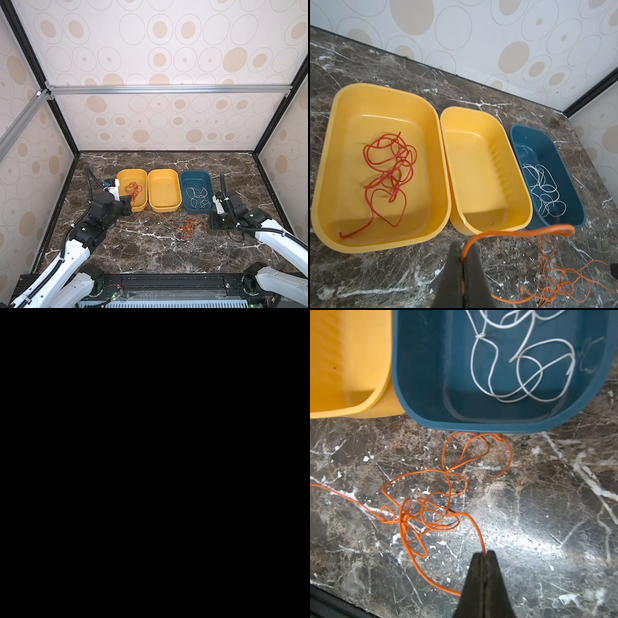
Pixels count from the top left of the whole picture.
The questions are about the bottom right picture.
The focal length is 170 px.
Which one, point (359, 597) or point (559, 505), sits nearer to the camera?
point (559, 505)

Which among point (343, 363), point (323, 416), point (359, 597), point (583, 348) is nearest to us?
point (583, 348)

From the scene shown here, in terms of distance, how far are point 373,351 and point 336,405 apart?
0.085 metres

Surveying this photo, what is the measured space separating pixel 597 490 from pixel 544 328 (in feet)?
0.500

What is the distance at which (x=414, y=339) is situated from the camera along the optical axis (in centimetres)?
16.5

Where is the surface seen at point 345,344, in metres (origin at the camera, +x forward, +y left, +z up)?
(0.269, 0.167, 0.160)

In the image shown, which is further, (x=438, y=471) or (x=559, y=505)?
(x=438, y=471)

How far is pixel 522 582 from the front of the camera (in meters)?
0.180

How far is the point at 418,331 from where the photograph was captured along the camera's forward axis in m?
0.169

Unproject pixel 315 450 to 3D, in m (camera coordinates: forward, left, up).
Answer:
(0.320, 0.243, 0.021)

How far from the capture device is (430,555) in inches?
9.04

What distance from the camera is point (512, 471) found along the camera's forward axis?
0.588ft

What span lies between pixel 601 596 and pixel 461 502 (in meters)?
0.161

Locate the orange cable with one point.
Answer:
[404, 521]

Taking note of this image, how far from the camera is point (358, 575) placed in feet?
0.952

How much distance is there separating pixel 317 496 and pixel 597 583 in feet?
1.350

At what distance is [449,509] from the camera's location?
0.703 ft

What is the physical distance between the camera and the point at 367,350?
0.839ft
